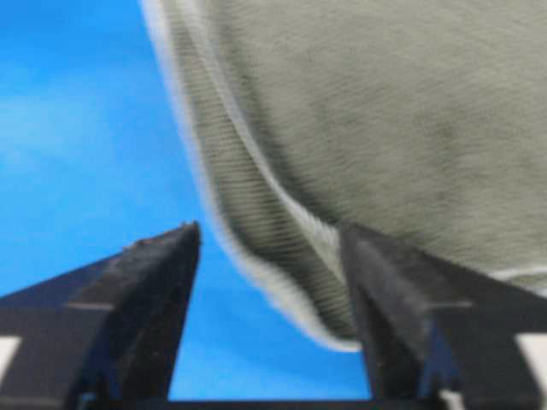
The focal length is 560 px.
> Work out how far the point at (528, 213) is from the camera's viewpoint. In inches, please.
8.0 inches
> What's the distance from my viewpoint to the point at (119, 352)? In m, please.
0.094 meters
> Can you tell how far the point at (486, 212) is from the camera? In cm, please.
20.5 centimeters
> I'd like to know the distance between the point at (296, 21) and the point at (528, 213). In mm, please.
111 millimeters
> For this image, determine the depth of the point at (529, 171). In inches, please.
8.0 inches
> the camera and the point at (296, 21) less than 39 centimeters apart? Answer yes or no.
yes
